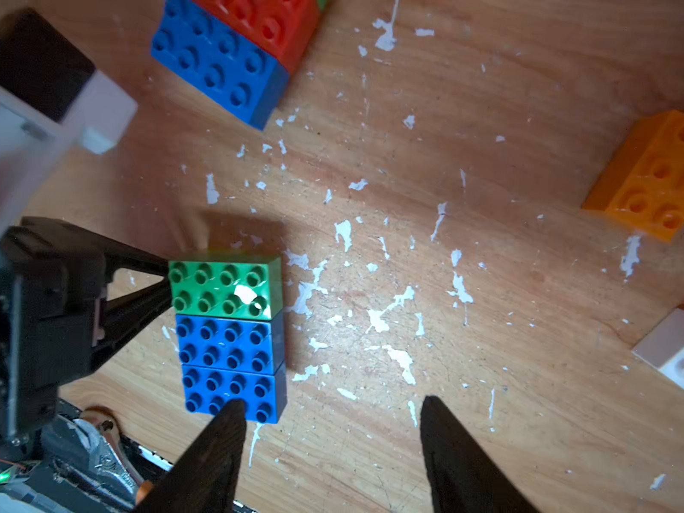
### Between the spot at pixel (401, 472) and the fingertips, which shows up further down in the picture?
The spot at pixel (401, 472).

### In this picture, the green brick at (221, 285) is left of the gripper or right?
left

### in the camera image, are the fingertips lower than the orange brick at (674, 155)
Yes.

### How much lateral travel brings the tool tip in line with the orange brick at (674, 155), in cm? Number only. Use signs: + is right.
15.4

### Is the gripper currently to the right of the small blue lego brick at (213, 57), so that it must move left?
Yes.

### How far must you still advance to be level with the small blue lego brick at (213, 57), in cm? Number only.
10.7

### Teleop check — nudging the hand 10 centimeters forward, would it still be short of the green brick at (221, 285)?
No.

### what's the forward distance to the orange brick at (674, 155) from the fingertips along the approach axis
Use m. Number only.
0.074

